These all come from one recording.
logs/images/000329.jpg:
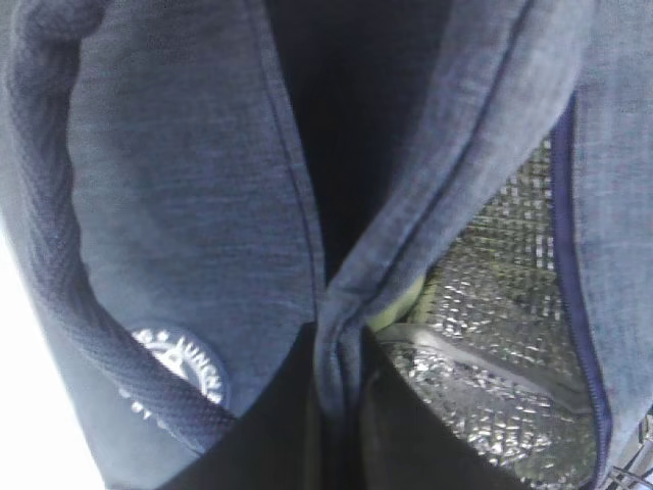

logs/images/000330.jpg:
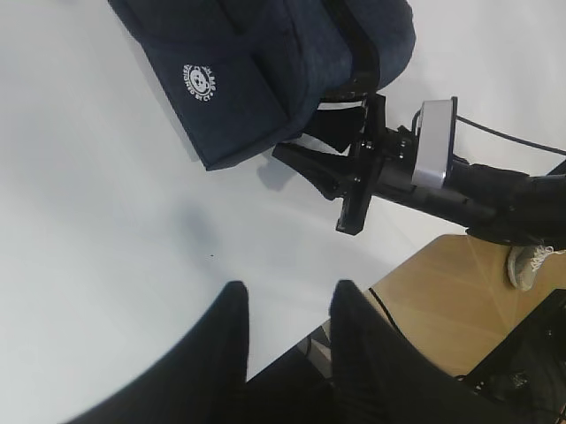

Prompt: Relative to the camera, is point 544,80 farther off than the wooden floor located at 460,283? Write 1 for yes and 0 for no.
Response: 0

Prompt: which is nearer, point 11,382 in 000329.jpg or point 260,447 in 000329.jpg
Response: point 260,447 in 000329.jpg

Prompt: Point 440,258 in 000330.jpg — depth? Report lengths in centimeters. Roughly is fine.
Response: 138

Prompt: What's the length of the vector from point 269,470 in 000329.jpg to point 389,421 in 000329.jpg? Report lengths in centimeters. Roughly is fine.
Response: 2

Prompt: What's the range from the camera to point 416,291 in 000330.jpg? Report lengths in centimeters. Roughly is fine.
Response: 132

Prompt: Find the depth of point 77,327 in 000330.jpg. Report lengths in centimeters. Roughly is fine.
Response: 36

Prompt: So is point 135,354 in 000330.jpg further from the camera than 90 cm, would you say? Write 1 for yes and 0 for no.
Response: 0

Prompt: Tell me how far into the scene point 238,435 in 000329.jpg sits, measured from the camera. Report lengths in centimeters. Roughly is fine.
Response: 7

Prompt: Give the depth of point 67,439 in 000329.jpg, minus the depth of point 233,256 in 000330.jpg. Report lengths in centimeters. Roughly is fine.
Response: -22

